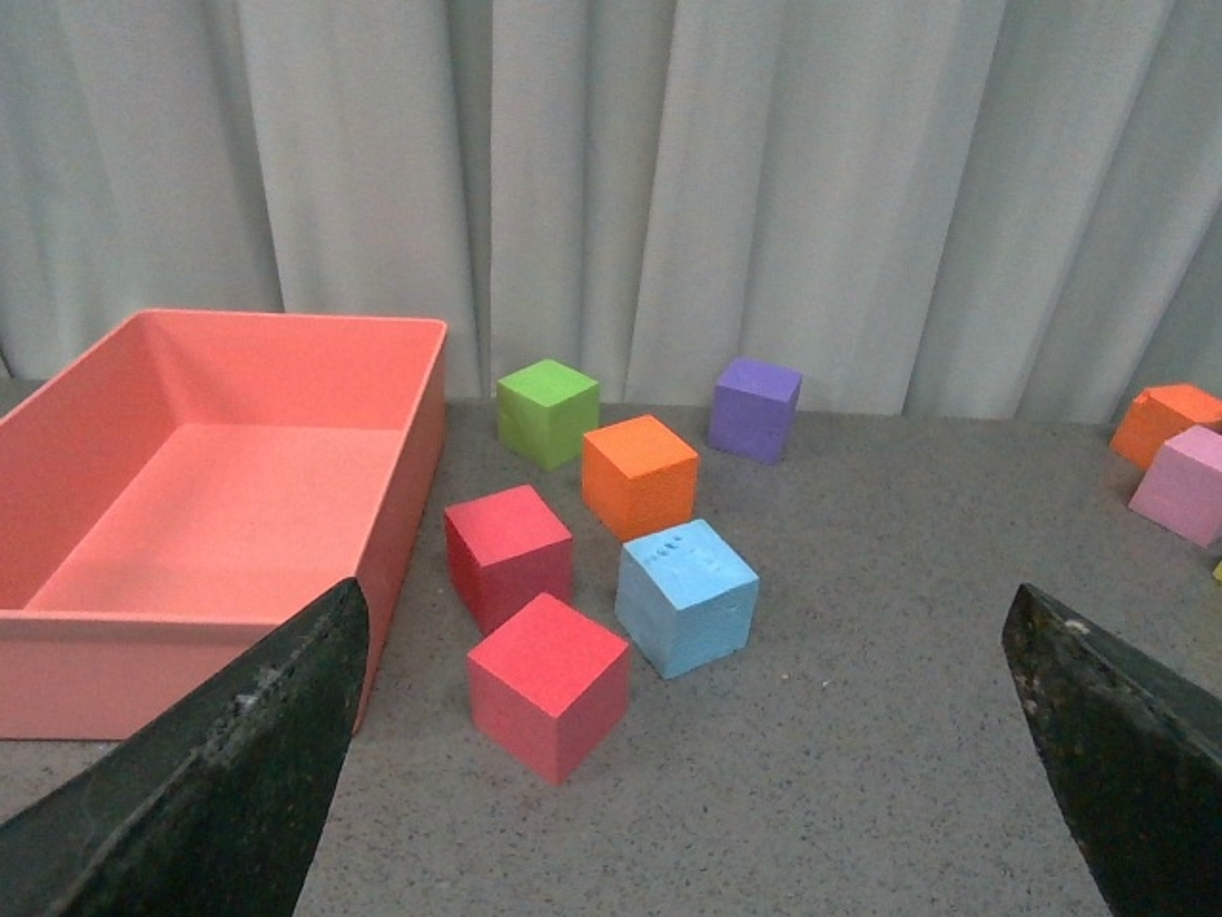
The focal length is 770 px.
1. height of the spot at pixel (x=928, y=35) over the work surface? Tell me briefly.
It's 32.2 cm up.
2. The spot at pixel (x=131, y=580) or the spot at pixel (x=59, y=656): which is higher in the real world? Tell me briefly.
The spot at pixel (x=59, y=656) is higher.
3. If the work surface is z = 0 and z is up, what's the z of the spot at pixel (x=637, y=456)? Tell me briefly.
Its height is 6.3 cm.
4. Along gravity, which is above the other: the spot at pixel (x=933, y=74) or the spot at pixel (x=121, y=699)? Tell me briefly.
The spot at pixel (x=933, y=74) is higher.
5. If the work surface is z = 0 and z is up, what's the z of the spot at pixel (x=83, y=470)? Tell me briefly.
It's 3.9 cm up.
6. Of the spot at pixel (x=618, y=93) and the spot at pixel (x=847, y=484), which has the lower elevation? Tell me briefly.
It's the spot at pixel (x=847, y=484).
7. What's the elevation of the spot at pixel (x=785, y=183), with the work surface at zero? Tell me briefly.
Its height is 20.7 cm.
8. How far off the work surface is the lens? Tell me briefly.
It's 34.8 cm up.
